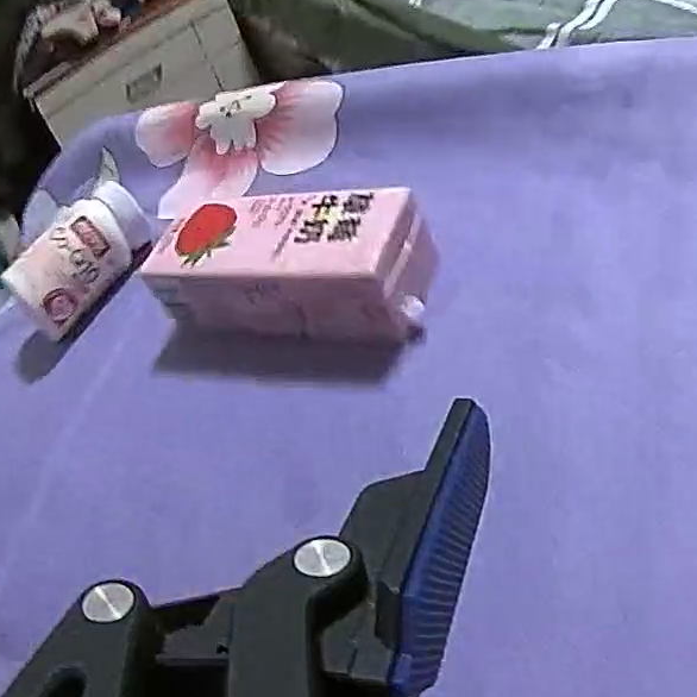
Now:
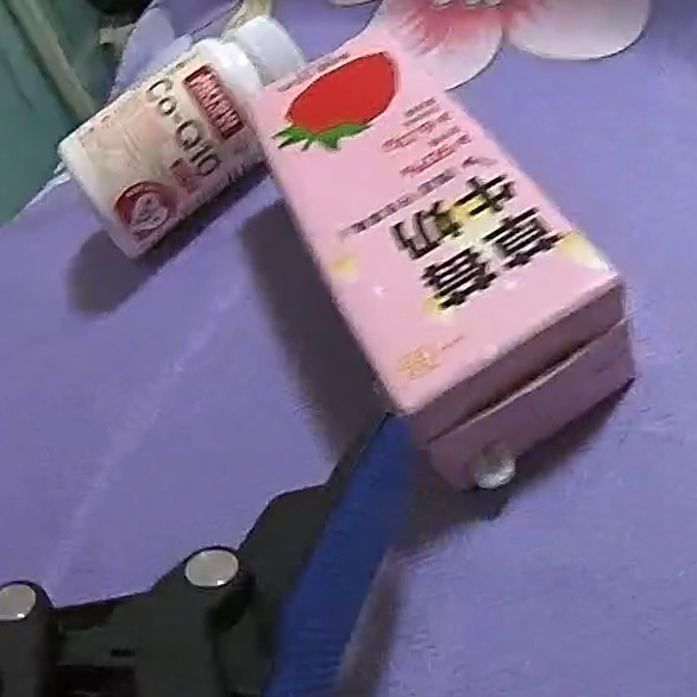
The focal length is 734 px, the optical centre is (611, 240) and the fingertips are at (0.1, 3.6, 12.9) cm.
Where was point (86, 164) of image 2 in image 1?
[21, 283]
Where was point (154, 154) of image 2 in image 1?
[59, 271]
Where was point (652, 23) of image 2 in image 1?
[339, 141]
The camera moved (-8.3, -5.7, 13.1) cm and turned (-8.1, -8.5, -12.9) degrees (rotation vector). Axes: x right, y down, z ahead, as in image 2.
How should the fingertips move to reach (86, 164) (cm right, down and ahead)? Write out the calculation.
In image 1: (21, 283)
Lens distortion: too large to triangulate
Depth by eye ≈ 17.8 cm
Right of the camera ≈ -15.8 cm
Down from the camera ≈ -2.3 cm
From the fingertips = (right, down, depth) - fingertips = (-15.8, -2.3, 17.8) - (0.1, 3.6, 12.9) = (-15.9, -5.9, 4.9) cm
If I closed now, would that point be between the fingertips? no
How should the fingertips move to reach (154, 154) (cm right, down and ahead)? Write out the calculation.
In image 1: (59, 271)
Lens distortion: too large to triangulate
Depth by eye ≈ 18.9 cm
Right of the camera ≈ -13.8 cm
Down from the camera ≈ -2.6 cm
From the fingertips = (right, down, depth) - fingertips = (-13.8, -2.6, 18.9) - (0.1, 3.6, 12.9) = (-13.9, -6.2, 6.0) cm
If I closed now, would that point be between the fingertips? no
